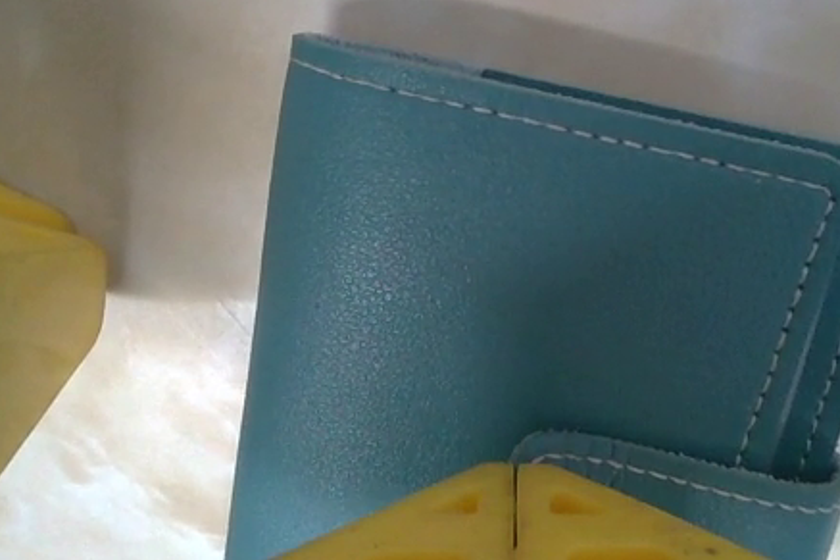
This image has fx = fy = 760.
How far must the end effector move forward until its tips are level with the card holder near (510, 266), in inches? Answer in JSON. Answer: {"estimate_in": 0.4}
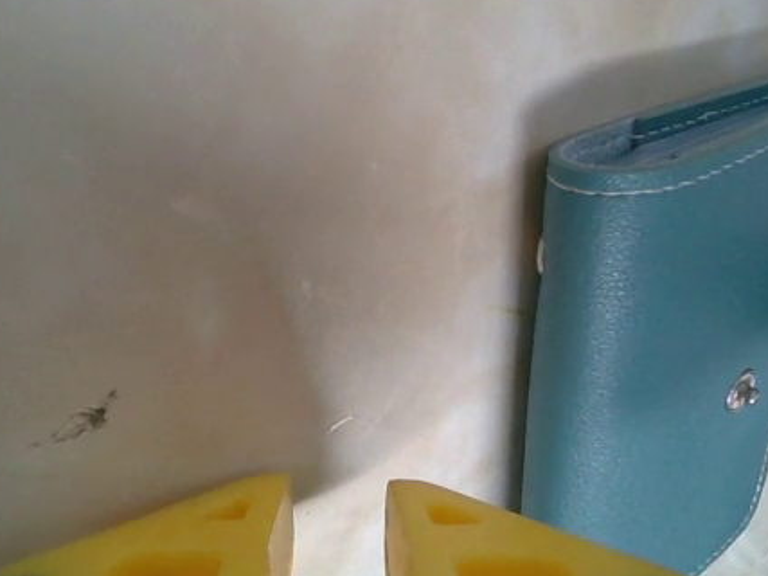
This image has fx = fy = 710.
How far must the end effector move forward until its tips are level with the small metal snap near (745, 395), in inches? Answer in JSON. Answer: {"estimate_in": 1.5}
